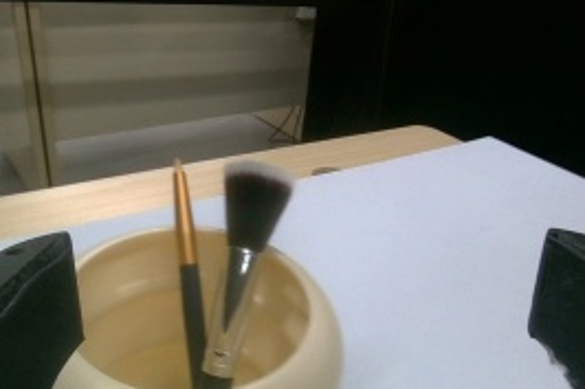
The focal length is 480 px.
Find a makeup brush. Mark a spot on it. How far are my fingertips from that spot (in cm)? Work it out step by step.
Where the fingertips would meet: pixel (298, 249), depth ≈ 11.4 cm
Makeup brush: pixel (258, 183), depth ≈ 16.8 cm
Forward = object depth − fingertip depth = 16.8 − 11.4 = 5.4 cm
Right of the fingertips ≈ -0.9 cm
Down from the fingertips ≈ -1.9 cm
Straight-line distance = √(forward² + right² + down²) = √(5.4² + (-0.9)² + (-1.9)²) = 5.8 cm
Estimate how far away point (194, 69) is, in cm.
159.5
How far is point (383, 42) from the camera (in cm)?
142.8
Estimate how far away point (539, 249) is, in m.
0.393
